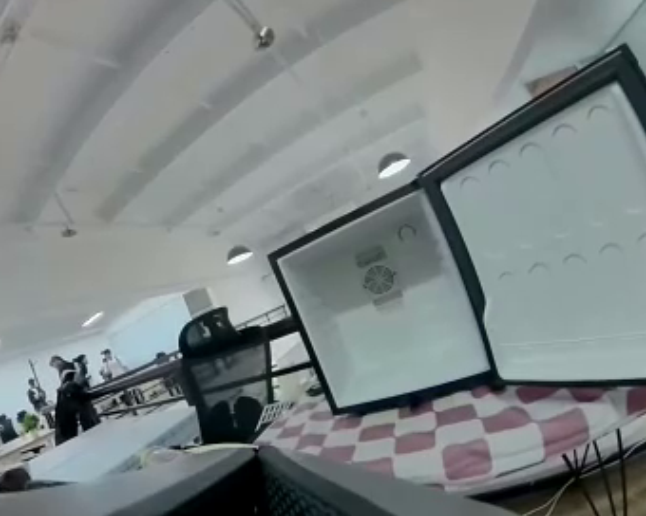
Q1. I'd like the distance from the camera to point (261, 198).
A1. The camera sees point (261, 198) at a depth of 218.6 inches.

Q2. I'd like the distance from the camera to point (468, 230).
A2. The camera sees point (468, 230) at a depth of 22.0 inches.

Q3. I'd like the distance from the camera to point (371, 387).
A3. The camera sees point (371, 387) at a depth of 29.8 inches.

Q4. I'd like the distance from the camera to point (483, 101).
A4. The camera sees point (483, 101) at a depth of 175.9 inches.

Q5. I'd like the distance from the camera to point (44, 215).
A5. The camera sees point (44, 215) at a depth of 118.0 inches.

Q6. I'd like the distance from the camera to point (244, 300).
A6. The camera sees point (244, 300) at a depth of 212.8 inches.

